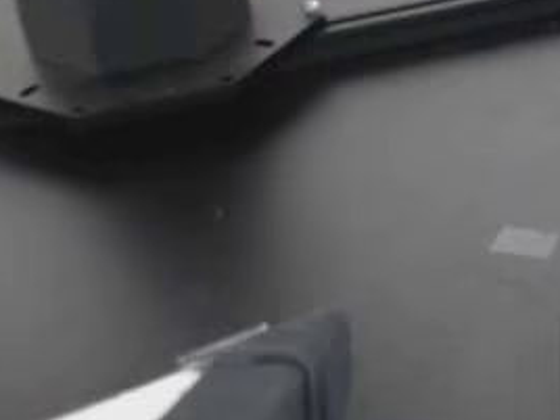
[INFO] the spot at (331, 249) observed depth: 0.606 m
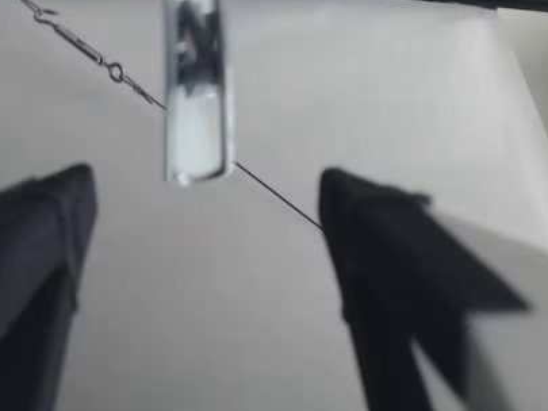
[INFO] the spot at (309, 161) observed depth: 0.761 m
